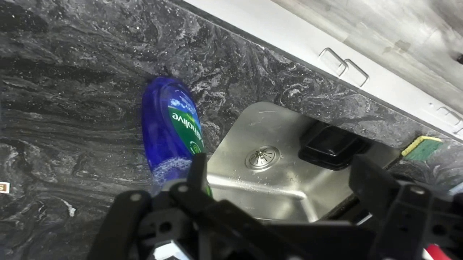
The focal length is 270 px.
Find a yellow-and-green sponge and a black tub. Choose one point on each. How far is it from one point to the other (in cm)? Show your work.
Yellow-and-green sponge: pixel (423, 148), depth: about 69.4 cm
Black tub: pixel (332, 144), depth: about 85.1 cm
Offset in the image plane: about 17.6 cm
Depth offset = 85.1 - 69.4 = 15.7 cm
Straight-line distance = sqrt(offset in the image plane^2 + depth offset^2) = sqrt(17.6^2 + 15.7^2) = 23.6 cm
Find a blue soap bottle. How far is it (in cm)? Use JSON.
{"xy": [159, 119], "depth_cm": 32.9}
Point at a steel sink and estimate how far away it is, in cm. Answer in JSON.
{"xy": [275, 126], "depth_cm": 75.5}
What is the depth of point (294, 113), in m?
0.735
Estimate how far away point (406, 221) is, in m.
0.088
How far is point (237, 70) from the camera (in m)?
0.441
